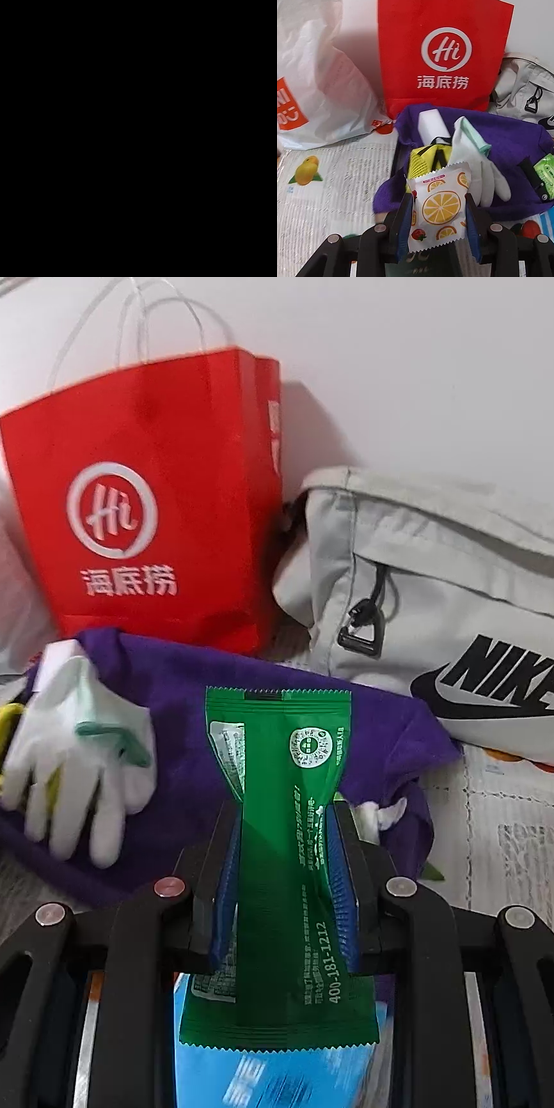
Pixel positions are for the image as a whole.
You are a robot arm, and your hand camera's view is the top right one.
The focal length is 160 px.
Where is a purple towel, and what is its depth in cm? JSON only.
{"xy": [512, 143], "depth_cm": 32.3}
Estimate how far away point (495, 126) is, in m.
0.331
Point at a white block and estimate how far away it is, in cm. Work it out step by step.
Location: (432, 125)
Edges: (418, 131), (443, 121)
Apparent size = √((443 - 418)² + (131 - 121)²) = 27 px
Real size ≈ 4.2 cm
Depth = focal length × real size / apparent size = 160 × 4.2 / 27 = 24.9 cm
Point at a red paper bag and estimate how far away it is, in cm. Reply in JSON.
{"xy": [440, 55], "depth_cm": 22.9}
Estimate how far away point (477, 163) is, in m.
0.212
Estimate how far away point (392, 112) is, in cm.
31.8
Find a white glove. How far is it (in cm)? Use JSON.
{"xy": [478, 164], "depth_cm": 21.2}
